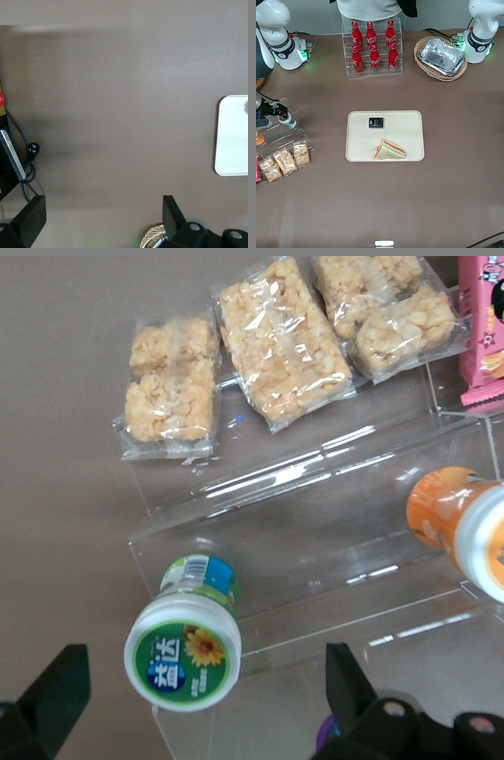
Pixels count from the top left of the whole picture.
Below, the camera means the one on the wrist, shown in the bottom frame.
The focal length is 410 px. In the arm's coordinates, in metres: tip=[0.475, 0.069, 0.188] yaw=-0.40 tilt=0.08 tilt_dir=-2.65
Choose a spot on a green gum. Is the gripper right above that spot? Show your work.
Green gum: at (183, 646)
Where the gripper would land: (220, 609)
Gap right in the image ≈ -0.017 m
Gap up in the image ≈ -0.015 m
Image right, in the arm's axes = (cos(yaw), sin(yaw)) = (cos(-0.40), sin(-0.40)) = (0.921, -0.389)
Image up, in the arm's axes = (-sin(yaw), cos(yaw)) = (0.389, 0.921)
Move = gap right · image right + gap up · image up = -0.017 · (0.921, -0.389) + (-0.015) · (0.389, 0.921) = (-0.021, -0.007) m
New position = tip + move = (0.475, 0.069) + (-0.021, -0.007) = (0.454, 0.062) m
Distance to move = √((-0.021)² + (-0.007)²) = 0.022 m
Lined up (within 0.02 m)? 0.022 ≥ 0.02, so no
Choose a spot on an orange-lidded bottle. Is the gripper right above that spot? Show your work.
Orange-lidded bottle: at (493, 533)
Where the gripper would land: (220, 609)
Gap right in the image ≈ 0.118 m
Gap up in the image ≈ 0.037 m
Image right, in the arm's axes = (cos(yaw), sin(yaw)) = (cos(-0.40), sin(-0.40)) = (0.921, -0.389)
Image up, in the arm's axes = (-sin(yaw), cos(yaw)) = (0.389, 0.921)
Move = gap right · image right + gap up · image up = 0.118 · (0.921, -0.389) + 0.037 · (0.389, 0.921) = (0.123, -0.012) m
New position = tip + move = (0.475, 0.069) + (0.123, -0.012) = (0.598, 0.057) m
Distance to move = √(0.123² + (-0.012)²) = 0.124 m
Lined up (within 0.02 m)? 0.124 ≥ 0.02, so no
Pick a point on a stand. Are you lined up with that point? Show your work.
Stand: at (336, 561)
Where the gripper would land: (220, 609)
Gap right in the image ≈ 0.084 m
Gap up in the image ≈ -0.032 m (measured parallel to the ground, though from here the point appears above the landing spot)
Image right, in the arm's axes = (cos(yaw), sin(yaw)) = (cos(-0.40), sin(-0.40)) = (0.921, -0.389)
Image up, in the arm's axes = (-sin(yaw), cos(yaw)) = (0.389, 0.921)
Move = gap right · image right + gap up · image up = 0.084 · (0.921, -0.389) + (-0.032) · (0.389, 0.921) = (0.065, -0.062) m
New position = tip + move = (0.475, 0.069) + (0.065, -0.062) = (0.540, 0.007) m
Distance to move = √(0.065² + (-0.062)²) = 0.090 m
Lined up (within 0.02 m)? 0.090 ≥ 0.02, so no
